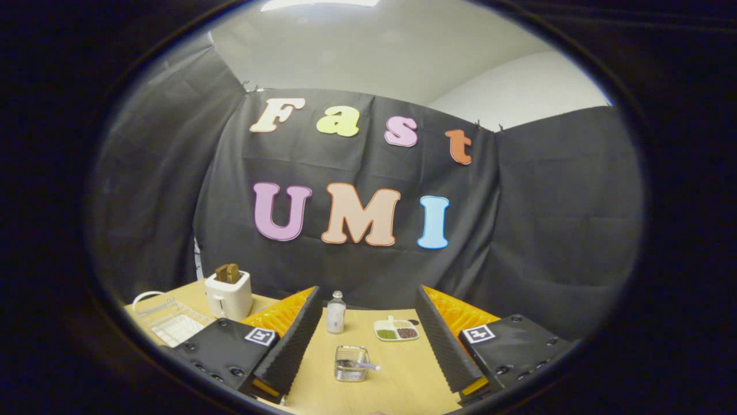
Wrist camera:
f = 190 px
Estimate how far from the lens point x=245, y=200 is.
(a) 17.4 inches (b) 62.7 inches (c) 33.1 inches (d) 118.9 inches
(c) 33.1 inches
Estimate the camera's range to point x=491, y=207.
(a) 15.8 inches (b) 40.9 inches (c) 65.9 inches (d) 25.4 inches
(b) 40.9 inches
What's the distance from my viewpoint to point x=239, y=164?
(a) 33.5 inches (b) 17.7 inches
(a) 33.5 inches
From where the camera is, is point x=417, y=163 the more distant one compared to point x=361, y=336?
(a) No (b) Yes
(b) Yes
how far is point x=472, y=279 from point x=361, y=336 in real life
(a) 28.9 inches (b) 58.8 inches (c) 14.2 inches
(a) 28.9 inches
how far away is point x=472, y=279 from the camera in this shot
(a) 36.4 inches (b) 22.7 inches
(a) 36.4 inches
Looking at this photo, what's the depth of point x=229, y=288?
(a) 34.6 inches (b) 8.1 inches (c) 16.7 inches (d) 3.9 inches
(c) 16.7 inches
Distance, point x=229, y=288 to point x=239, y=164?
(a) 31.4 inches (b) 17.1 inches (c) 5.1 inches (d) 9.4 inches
(a) 31.4 inches
